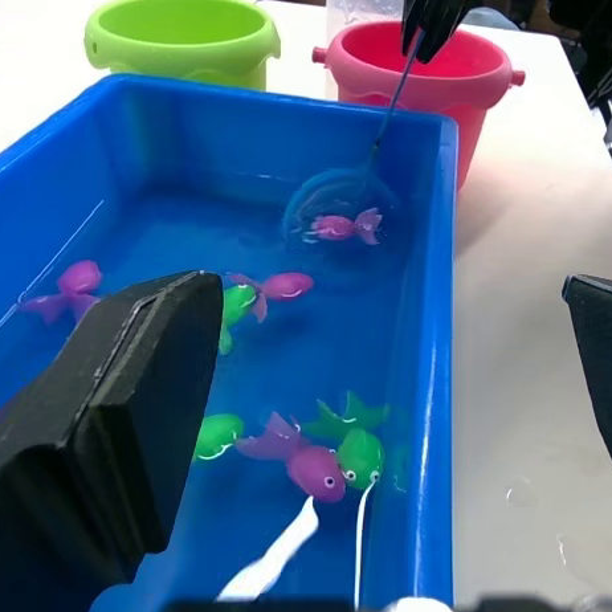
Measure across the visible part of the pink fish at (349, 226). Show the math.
Actual span ≈ 3.5 cm
Edges: (311, 226), (378, 226)
Apparent span = 378 - 311 = 67 px
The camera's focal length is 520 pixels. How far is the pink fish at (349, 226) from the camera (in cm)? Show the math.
Distance = focal length × actual span / apparent span = 520 × 3.5 / 67 = 27.2 cm
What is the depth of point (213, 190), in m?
0.299
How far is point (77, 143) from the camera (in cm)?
24.9
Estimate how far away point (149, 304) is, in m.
0.072
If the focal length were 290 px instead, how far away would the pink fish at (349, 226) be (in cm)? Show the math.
Distance = focal length × actual span / apparent span = 290 × 3.5 / 67 = 15.1 cm
